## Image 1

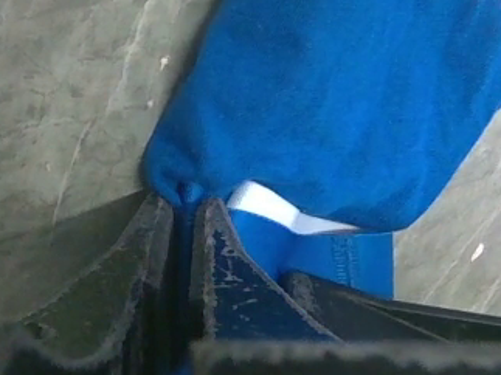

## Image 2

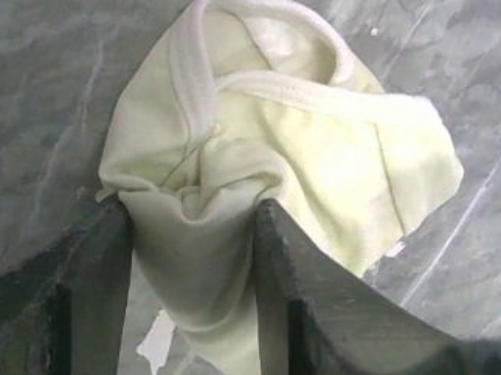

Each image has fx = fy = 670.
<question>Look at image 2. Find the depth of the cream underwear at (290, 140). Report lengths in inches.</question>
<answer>It's about 6.3 inches away.</answer>
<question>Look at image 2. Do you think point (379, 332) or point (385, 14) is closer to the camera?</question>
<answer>Point (379, 332) is nearer the lens.</answer>
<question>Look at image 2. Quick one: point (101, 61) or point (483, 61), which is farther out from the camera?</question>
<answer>I'd go with point (483, 61).</answer>
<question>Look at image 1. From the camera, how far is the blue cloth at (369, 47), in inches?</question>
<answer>Maybe 6.2 inches.</answer>
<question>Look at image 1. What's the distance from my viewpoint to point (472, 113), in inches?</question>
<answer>7.4 inches, roughly.</answer>
